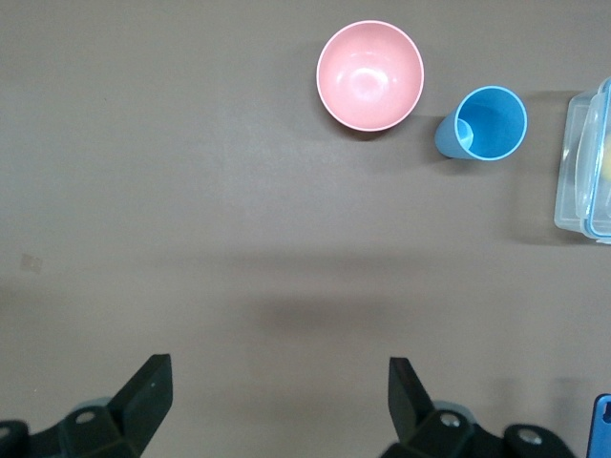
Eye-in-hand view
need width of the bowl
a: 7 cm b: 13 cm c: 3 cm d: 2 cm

b: 13 cm

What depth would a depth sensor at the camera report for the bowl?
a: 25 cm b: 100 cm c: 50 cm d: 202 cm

c: 50 cm

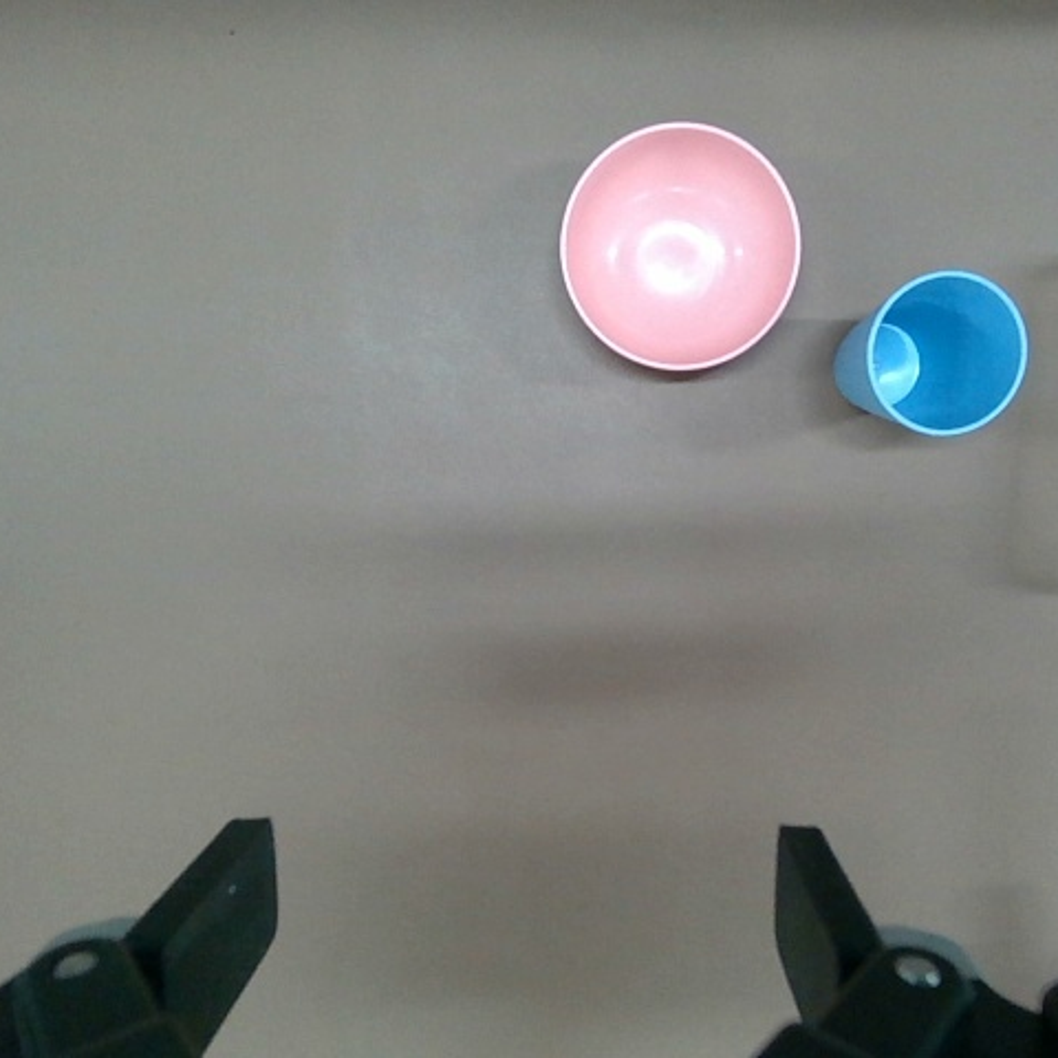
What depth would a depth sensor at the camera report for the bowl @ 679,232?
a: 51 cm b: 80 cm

a: 51 cm

